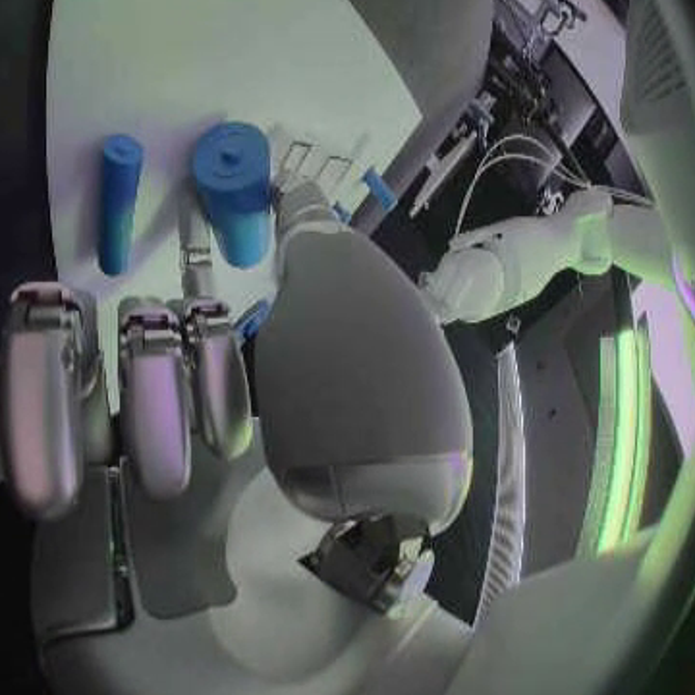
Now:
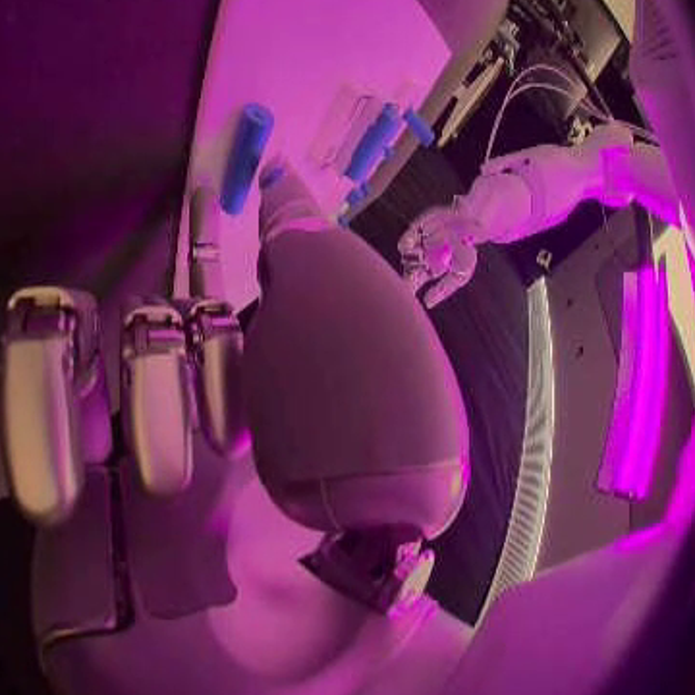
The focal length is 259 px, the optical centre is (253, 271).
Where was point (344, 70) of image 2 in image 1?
[276, 111]
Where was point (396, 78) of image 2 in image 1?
[354, 133]
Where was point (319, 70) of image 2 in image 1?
[235, 106]
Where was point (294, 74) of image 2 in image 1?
[193, 107]
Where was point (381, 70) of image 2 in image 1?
[332, 120]
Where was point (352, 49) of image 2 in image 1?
[285, 84]
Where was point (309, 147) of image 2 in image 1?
hidden
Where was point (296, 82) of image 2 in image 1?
[198, 118]
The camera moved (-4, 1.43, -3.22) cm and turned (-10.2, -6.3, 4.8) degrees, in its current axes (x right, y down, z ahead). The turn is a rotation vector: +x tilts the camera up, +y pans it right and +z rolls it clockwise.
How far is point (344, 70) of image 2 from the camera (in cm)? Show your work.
In image 1: (276, 111)
Lens distortion: too large to triangulate
Depth by eye ≈ 14.2 cm
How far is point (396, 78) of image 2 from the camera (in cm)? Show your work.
In image 1: (354, 133)
Lens distortion: too large to triangulate
Depth by eye ≈ 19.7 cm
